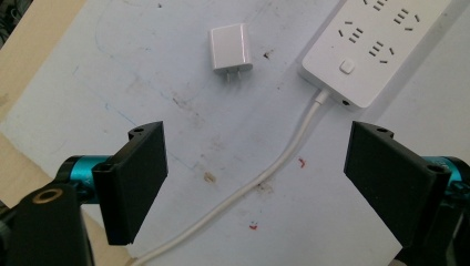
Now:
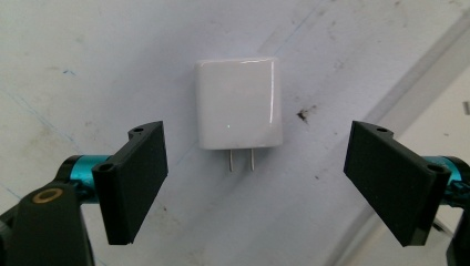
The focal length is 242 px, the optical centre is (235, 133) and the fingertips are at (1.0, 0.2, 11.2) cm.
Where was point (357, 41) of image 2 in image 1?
[290, 15]
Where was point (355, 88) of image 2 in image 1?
[292, 38]
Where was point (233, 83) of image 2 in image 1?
[225, 37]
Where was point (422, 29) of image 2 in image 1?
[324, 4]
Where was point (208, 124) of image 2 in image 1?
[215, 56]
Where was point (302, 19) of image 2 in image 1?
[260, 8]
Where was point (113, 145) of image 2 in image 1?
[170, 82]
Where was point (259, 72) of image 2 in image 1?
[236, 30]
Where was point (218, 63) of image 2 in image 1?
[218, 29]
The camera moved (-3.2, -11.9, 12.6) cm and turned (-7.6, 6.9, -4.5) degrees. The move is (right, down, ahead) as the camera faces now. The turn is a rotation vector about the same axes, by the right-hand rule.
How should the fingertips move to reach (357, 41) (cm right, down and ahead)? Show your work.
Same point in image 1: (290, 15)
Lens distortion: small
Without the rotation = (290, 15) rotated by (7.6, -6.9, 4.5) degrees = (274, -20)
Parallax in x = 274 - 357 = -83 px
Pixels from centre = 274 - 235 = 39 px
Depth = (focal length * move right - pixels from centre * move ahead) / parallax = (242 * (-3.2) - 39 * 12.6) / (-83) = (-774.4 - 491.4) / (-83) = -1265.8 / (-83) = 15.3 cm
Right of the camera = (x - centre x) * depth / focal length = (357 - 235) * 15.3 / 242 = 7.7 cm
Down from the camera = (y - centre y) * depth / focal length = (41 - 133) * 15.3 / 242 = -5.8 cm
Offset = (right, down, depth) - fingertips = (7.7, -5.8, 15.3) - (1.0, 0.2, 11.2) = (6.7, -6.0, 4.1) cm
Is that point where the fingertips would close? no
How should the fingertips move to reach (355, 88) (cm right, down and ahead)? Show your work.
Same point in image 1: (292, 38)
Lens distortion: small
Without the rotation = (292, 38) rotated by (7.6, -6.9, 4.5) degrees = (273, 5)
Parallax in y = 5 - 88 = -83 px
Pixels from centre = 5 - 133 = -128 px
Depth = (focal length * move down - pixels from centre * move ahead) / parallax = (242 * (-11.9) - (-128) * 12.6) / (-83) = (-2879.8 - (-1612.8)) / (-83) = -1267 / (-83) = 15.3 cm
Right of the camera = (x - centre x) * depth / focal length = (355 - 235) * 15.3 / 242 = 7.6 cm
Down from the camera = (y - centre y) * depth / focal length = (88 - 133) * 15.3 / 242 = -2.8 cm
Offset = (right, down, depth) - fingertips = (7.6, -2.8, 15.3) - (1.0, 0.2, 11.2) = (6.6, -3.0, 4.1) cm
Is that point where the fingertips would close? no
